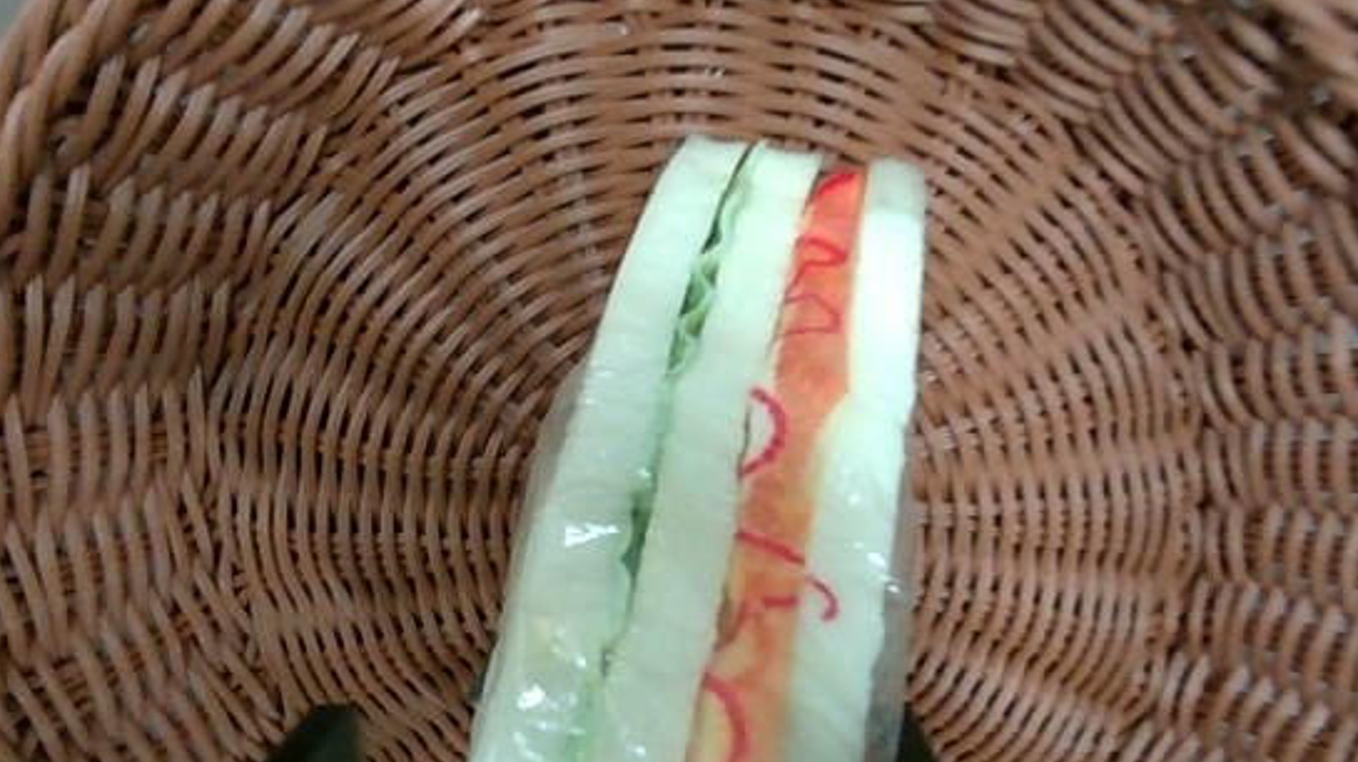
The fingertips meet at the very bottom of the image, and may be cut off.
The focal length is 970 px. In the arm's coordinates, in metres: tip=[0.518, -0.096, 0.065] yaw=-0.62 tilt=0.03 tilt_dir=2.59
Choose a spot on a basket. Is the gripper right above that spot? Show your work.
Basket: at (305, 158)
Going straight down, the gripper lands at: (620, 735)
Gap right in the picture ≈ -0.068 m
Gap up in the picture ≈ 0.102 m
Picture right, in the arm's axes = (cos(yaw), sin(yaw)) = (cos(-0.62), sin(-0.62)) = (0.814, -0.581)
Picture up, in the arm's axes = (-sin(yaw), cos(yaw)) = (0.581, 0.814)
Move = gap right · picture right + gap up · picture up = -0.068 · (0.814, -0.581) + 0.102 · (0.581, 0.814) = (0.004, 0.123) m
Target = tip + move = (0.518, -0.096) + (0.004, 0.123) = (0.522, 0.027) m
Length of the move = √(0.004² + 0.123²) = 0.123 m
Lined up (within 0.02 m)? 0.123 ≥ 0.02, so no
